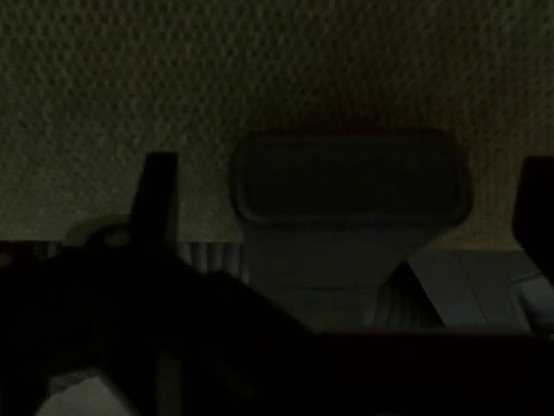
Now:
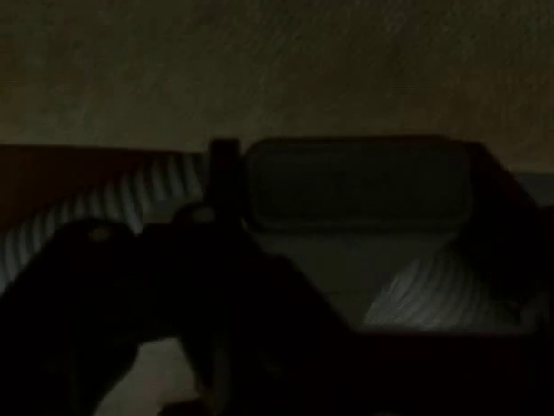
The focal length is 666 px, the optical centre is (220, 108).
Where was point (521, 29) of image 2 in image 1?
[451, 111]
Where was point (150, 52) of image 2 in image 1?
[8, 145]
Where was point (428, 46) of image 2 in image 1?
[343, 132]
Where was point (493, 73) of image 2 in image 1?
hidden
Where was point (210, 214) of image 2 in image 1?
on the gripper
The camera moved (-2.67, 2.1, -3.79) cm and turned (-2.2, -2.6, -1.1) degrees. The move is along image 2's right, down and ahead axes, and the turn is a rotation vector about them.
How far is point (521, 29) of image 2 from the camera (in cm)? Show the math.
Same point in image 1: (451, 111)
Lens distortion: small
Without the rotation = (451, 111) rotated by (2.2, 2.6, 1.1) degrees = (486, 90)
Parallax in y = 90 - 29 = 61 px
Pixels from centre = 90 - 108 = -18 px
Depth = (focal length × move down - pixels from centre × move ahead) / parallax = (666 × 2.1 - (-18) × (-3.79)) / 61 = (1398.6 - 68.22) / 61 = 1330.38 / 61 = 21.8 cm
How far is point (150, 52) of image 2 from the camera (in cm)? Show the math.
Same point in image 1: (8, 145)
Lens distortion: small
Without the rotation = (8, 145) rotated by (2.2, 2.6, 1.1) degrees = (41, 115)
Parallax in x = 41 - 150 = -109 px
Pixels from centre = 41 - 220 = -179 px
Depth = (focal length × move right - pixels from centre × move ahead) / parallax = (666 × (-2.67) - (-179) × (-3.79)) / (-109) = (-1778.22 - 678.41) / (-109) = -2456.63 / (-109) = 22.5 cm
